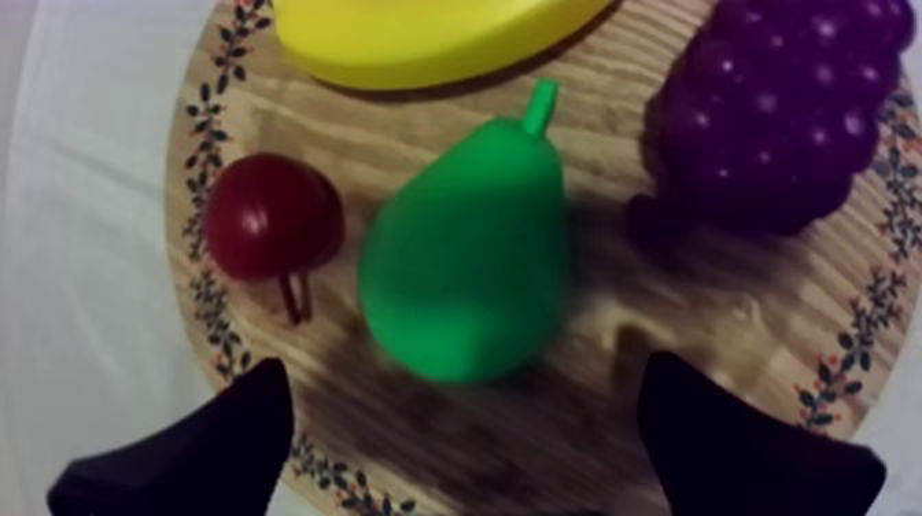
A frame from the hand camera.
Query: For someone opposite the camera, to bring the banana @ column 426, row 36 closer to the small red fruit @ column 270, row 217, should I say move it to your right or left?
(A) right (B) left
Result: A
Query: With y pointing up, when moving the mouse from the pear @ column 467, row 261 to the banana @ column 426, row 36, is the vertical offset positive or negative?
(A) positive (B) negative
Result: A
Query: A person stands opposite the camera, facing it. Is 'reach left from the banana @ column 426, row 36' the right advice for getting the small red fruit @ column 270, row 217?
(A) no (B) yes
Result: A
